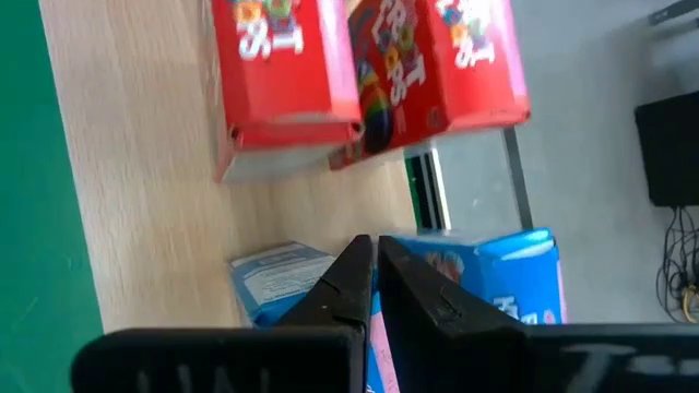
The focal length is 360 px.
What distance is there between the spot at pixel 243,73 and the spot at pixel 600,293?
Options: 480.1 cm | 99.5 cm | 218.6 cm | 1054.3 cm
218.6 cm
farther from camera: the spot at pixel 64,258 or the spot at pixel 497,127?
Options: the spot at pixel 64,258 | the spot at pixel 497,127
the spot at pixel 64,258
Which lies at a shorter distance from the camera: the spot at pixel 56,153 or the spot at pixel 243,73?
Options: the spot at pixel 243,73 | the spot at pixel 56,153
the spot at pixel 243,73
